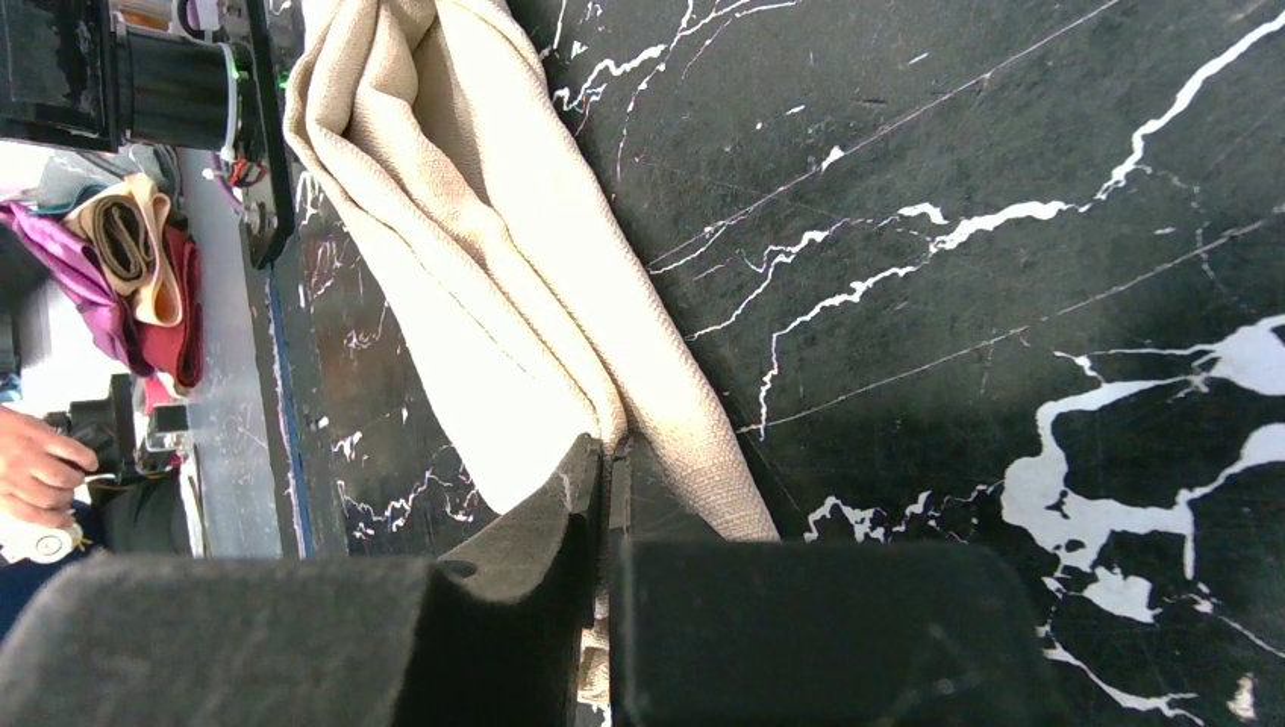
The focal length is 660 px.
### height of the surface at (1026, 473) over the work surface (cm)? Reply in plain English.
Relative to the work surface, the height of the surface at (1026, 473) is 0 centimeters.

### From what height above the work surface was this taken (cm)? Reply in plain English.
The lens's height over the work surface is 10 centimeters.

